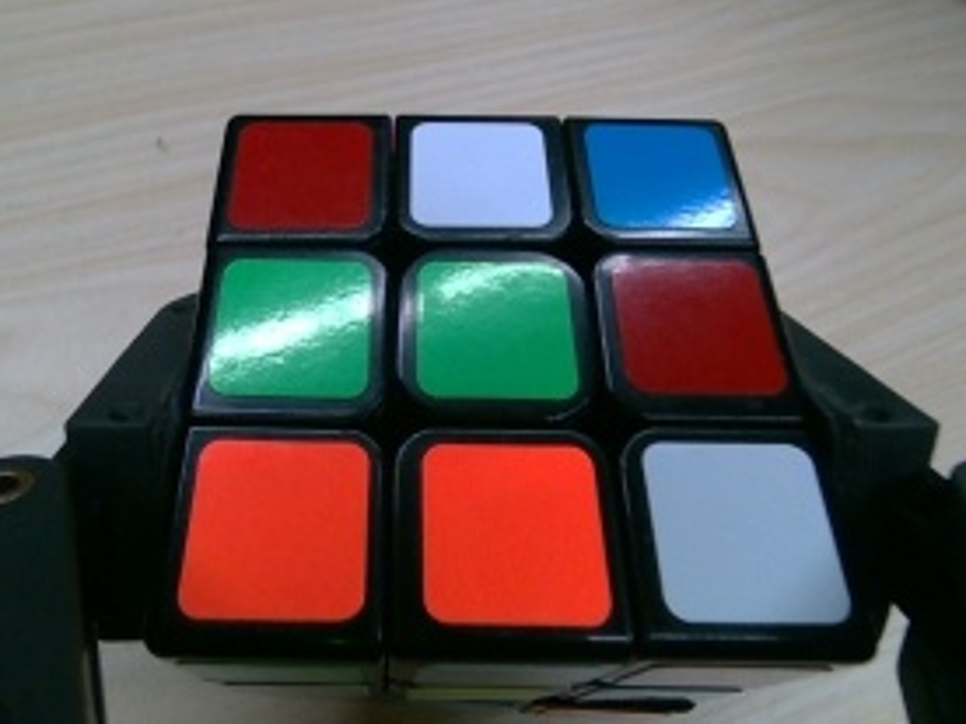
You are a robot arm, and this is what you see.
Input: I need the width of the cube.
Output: 0.6 in.
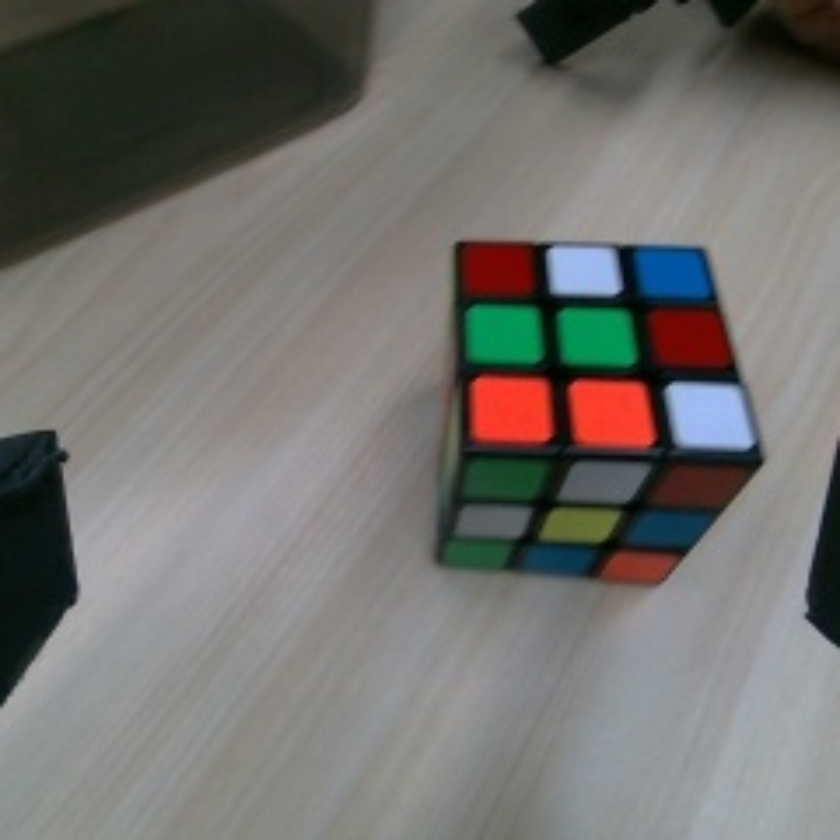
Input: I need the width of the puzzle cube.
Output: 2.2 in.
